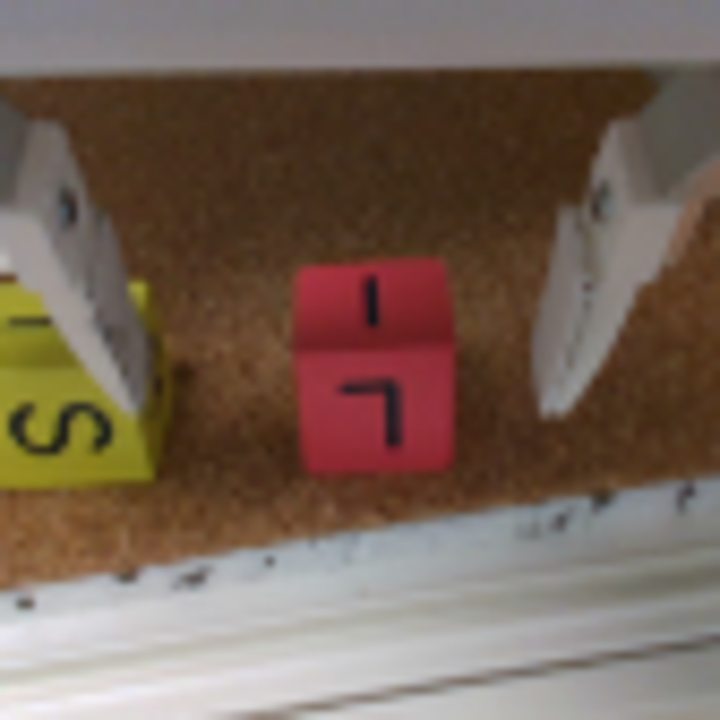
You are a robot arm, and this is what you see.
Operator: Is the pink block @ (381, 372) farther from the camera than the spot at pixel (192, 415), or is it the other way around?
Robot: The spot at pixel (192, 415)
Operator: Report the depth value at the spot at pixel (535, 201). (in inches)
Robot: 11.1 in
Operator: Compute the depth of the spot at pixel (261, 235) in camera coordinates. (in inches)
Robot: 10.8 in
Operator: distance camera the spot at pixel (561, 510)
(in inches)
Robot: 7.6 in
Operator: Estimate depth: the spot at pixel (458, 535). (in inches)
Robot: 7.5 in
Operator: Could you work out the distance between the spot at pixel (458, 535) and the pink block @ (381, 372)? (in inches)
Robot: 1.6 in
